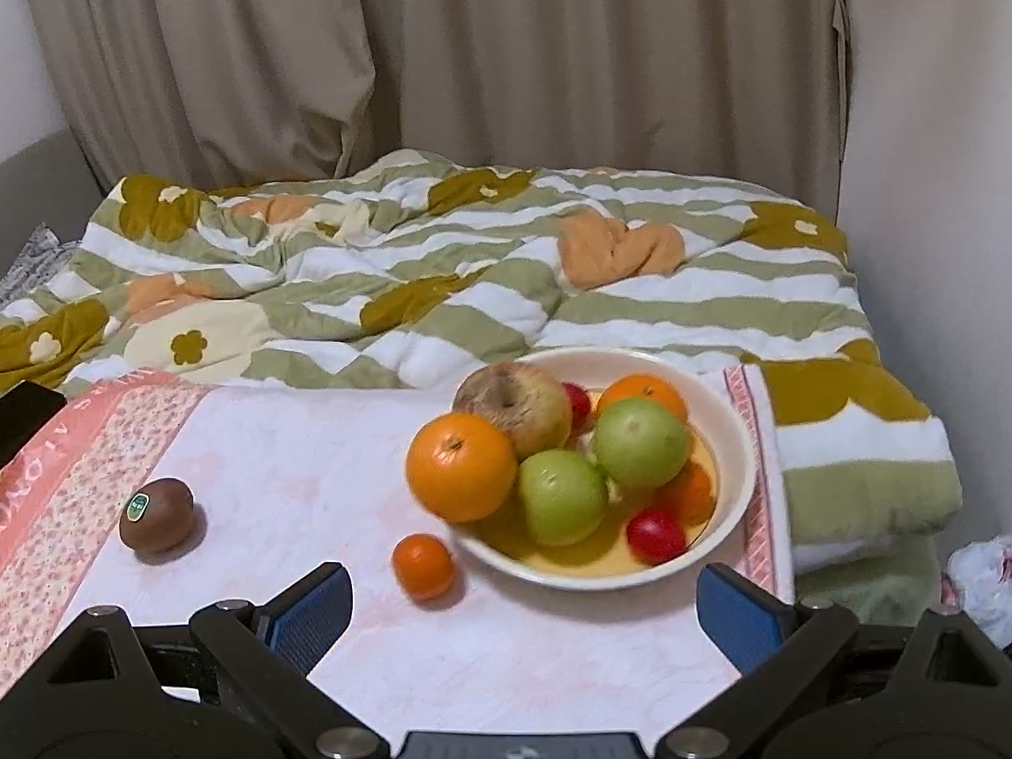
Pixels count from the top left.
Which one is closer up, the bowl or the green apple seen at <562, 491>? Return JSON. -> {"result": "green apple"}
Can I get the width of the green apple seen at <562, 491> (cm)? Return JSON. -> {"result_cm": 4.7}
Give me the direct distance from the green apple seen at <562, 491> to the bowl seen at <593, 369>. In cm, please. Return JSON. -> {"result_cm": 14.1}
